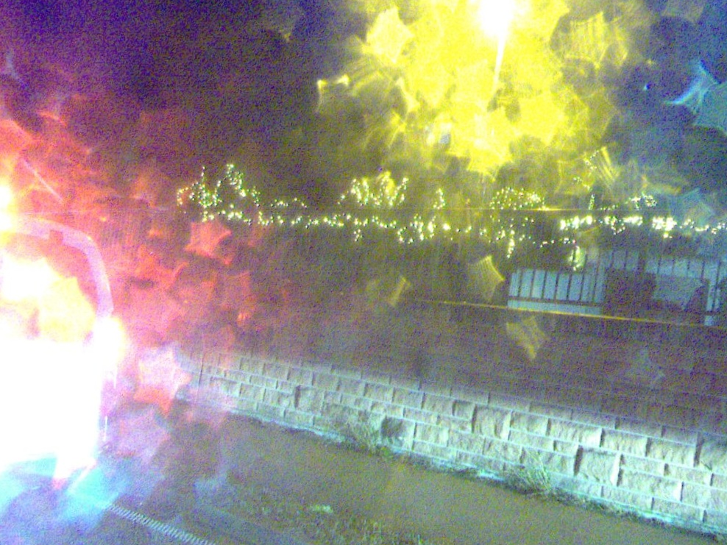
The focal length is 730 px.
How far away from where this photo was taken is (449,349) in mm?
7560

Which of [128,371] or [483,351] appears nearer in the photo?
[128,371]

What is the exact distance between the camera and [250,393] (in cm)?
915

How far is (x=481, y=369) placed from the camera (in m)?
7.31

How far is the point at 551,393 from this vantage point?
268 inches

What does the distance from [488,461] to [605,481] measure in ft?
3.97

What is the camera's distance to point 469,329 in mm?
7463

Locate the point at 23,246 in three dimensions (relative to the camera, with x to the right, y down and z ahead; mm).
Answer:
(-1894, -128, 4267)

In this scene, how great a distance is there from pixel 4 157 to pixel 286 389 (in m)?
5.16

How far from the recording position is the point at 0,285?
4066 millimetres

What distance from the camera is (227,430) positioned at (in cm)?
906

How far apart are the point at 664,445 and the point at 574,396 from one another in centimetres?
93

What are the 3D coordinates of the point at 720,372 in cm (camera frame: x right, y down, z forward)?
(306, 82, 594)

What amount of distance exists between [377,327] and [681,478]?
11.6 feet

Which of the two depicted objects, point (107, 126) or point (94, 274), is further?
point (107, 126)

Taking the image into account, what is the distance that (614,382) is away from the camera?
21.3 ft

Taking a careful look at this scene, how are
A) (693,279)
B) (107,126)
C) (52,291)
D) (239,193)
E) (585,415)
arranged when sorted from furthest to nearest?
(107,126) → (239,193) → (693,279) → (585,415) → (52,291)

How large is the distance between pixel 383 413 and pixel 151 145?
32239mm

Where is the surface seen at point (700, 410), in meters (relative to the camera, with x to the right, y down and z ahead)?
(2.90, 1.14, 5.99)

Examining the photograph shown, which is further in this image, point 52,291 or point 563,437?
point 563,437

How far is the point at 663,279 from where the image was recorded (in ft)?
63.8

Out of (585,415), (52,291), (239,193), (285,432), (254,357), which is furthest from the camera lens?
(239,193)

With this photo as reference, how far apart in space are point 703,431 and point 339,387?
13.0 ft
